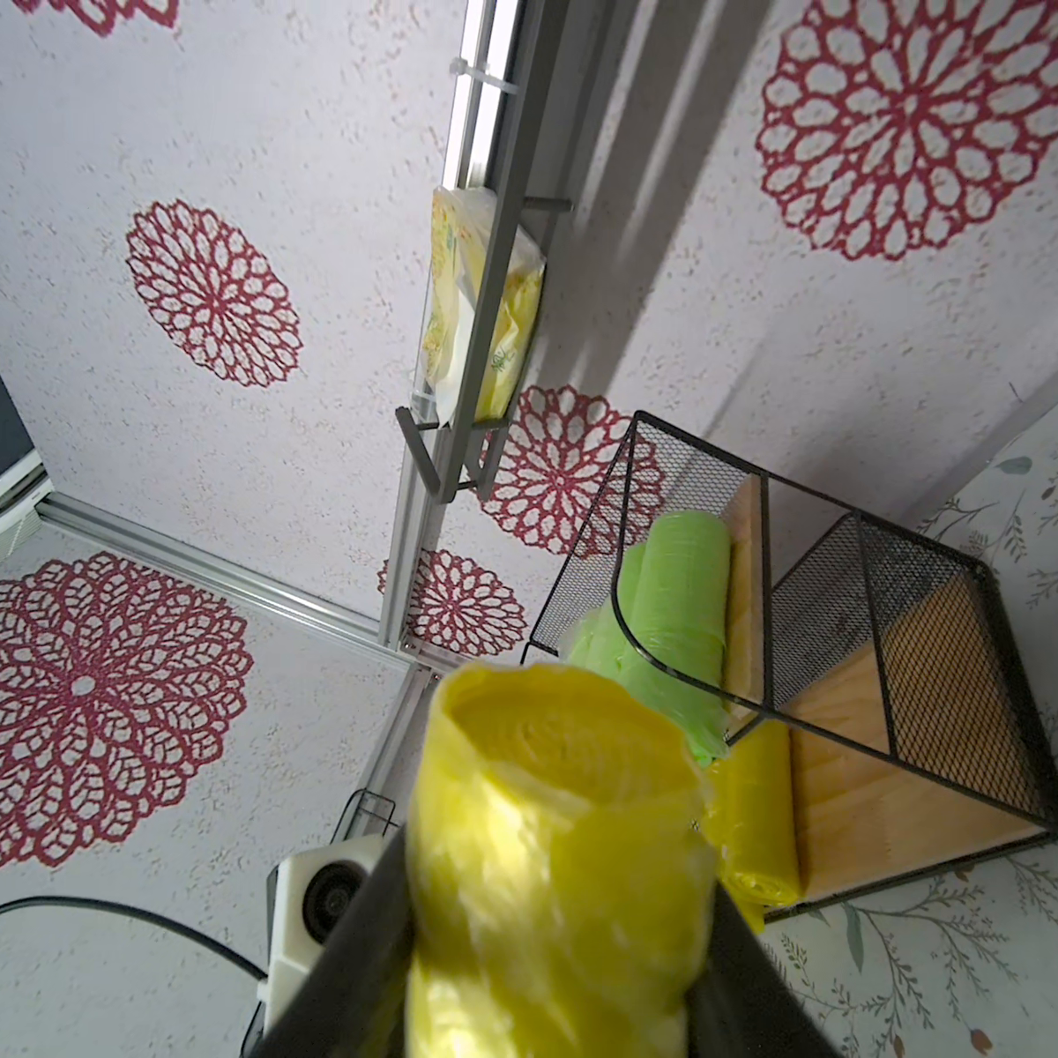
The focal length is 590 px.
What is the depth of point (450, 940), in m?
0.070
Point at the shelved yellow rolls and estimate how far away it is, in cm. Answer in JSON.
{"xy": [753, 824], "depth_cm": 45.5}
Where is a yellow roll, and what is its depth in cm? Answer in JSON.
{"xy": [552, 853], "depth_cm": 6.5}
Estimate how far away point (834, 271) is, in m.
0.425
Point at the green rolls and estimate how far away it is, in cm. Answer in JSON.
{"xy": [681, 594], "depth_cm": 33.5}
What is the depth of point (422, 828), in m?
0.077
